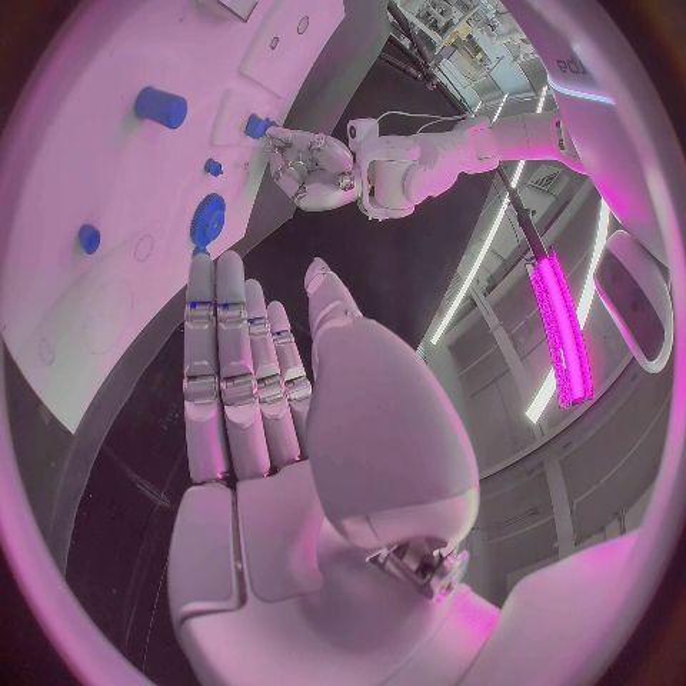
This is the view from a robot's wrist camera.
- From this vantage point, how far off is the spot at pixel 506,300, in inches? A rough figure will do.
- 89 in
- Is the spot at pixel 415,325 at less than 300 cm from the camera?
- Yes
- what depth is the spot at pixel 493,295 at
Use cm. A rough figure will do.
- 241 cm
